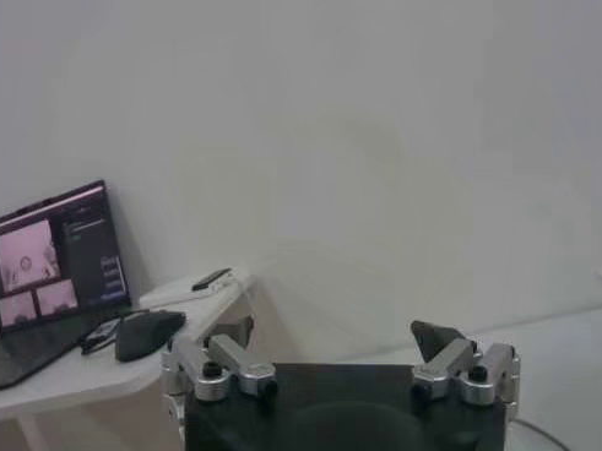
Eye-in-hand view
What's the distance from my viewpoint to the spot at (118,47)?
0.760 meters
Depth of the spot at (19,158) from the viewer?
0.868 meters
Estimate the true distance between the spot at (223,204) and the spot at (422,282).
0.385 meters
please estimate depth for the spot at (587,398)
0.453 meters
